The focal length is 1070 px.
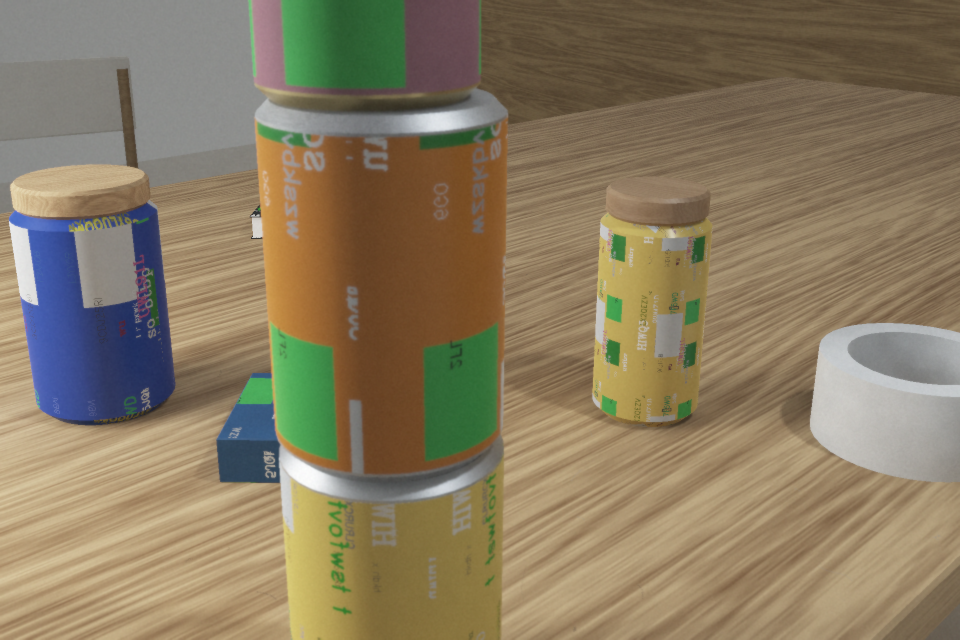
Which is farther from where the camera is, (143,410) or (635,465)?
(143,410)

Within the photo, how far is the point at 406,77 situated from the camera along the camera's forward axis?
0.285 metres

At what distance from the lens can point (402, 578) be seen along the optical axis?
0.330m

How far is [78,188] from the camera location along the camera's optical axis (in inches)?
22.30

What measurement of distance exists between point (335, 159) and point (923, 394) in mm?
371

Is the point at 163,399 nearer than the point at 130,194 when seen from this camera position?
No

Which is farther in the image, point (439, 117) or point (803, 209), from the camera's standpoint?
point (803, 209)

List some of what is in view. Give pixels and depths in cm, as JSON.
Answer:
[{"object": "jar", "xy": [651, 299], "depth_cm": 57.7}]

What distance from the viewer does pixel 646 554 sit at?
0.486 metres

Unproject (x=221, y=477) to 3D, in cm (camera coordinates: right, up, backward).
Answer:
(-13.1, -8.0, -54.4)

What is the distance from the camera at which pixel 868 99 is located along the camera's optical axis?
69.28 inches

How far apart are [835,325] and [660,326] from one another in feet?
0.792

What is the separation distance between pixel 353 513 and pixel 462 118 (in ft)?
0.400

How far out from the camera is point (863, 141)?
4.651 ft

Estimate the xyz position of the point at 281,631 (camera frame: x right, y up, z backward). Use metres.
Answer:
(-0.080, -0.126, -0.432)

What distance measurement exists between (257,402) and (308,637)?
24.2cm

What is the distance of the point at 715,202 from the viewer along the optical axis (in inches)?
43.38

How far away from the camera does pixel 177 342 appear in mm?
727
